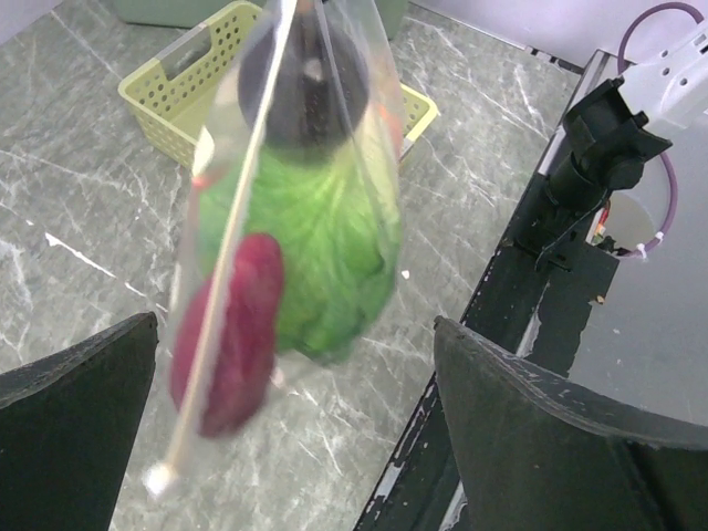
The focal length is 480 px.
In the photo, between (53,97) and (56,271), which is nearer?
(56,271)

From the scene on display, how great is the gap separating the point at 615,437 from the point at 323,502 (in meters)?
0.402

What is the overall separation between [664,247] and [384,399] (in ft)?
1.265

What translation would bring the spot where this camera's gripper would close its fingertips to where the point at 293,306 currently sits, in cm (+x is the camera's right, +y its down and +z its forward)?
(-1.1, 0.2, 8.1)

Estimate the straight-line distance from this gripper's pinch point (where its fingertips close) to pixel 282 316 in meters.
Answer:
0.080

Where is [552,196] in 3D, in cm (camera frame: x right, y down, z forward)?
(22.9, -8.0, 57.4)

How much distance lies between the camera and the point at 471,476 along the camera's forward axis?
11.5 cm

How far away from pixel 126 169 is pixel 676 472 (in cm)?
59.6

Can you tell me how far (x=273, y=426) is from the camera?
438 millimetres

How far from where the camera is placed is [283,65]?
7.81 inches

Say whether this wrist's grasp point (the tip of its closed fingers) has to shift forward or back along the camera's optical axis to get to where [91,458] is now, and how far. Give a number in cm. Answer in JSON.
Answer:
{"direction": "back", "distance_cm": 4.8}

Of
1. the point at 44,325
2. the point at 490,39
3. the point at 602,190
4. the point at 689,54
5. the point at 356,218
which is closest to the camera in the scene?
the point at 356,218

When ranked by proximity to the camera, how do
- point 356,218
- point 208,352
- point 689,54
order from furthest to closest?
point 689,54 → point 356,218 → point 208,352

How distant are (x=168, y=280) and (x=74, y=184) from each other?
17.5 cm

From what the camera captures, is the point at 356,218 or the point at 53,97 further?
the point at 53,97

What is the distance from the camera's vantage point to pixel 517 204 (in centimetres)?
59.3

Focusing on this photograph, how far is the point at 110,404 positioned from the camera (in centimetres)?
11.0

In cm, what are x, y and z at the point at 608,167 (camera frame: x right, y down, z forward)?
(24.7, -9.5, 48.5)

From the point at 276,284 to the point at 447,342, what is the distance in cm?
10.5

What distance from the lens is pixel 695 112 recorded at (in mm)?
443

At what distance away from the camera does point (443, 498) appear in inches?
16.83

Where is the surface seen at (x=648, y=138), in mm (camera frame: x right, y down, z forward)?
(269, -116, 459)

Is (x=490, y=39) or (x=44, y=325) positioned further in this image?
(x=490, y=39)

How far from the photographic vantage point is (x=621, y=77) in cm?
46.6

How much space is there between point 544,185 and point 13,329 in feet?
1.994

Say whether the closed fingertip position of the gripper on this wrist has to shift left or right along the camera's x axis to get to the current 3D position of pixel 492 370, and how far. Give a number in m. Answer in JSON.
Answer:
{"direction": "right", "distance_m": 0.048}

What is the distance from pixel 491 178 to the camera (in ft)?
1.990
